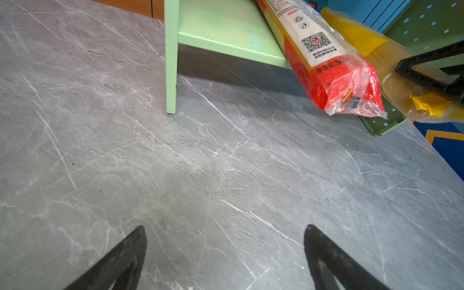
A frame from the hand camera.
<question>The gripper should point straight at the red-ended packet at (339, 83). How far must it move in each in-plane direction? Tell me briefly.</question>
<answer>10.5 cm right and 6.6 cm up, roughly.</answer>
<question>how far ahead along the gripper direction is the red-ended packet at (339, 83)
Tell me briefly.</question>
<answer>Approx. 9.2 cm.</answer>
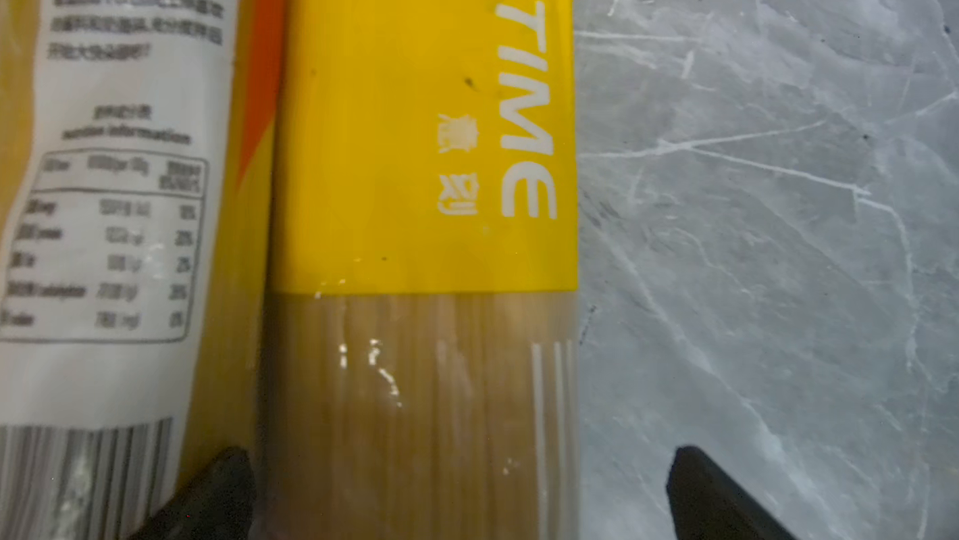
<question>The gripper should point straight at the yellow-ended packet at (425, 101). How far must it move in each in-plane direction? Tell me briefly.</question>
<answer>0.8 cm left and 6.2 cm up, roughly.</answer>
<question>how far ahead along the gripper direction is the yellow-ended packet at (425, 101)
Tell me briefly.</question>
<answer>Approx. 4.0 cm.</answer>
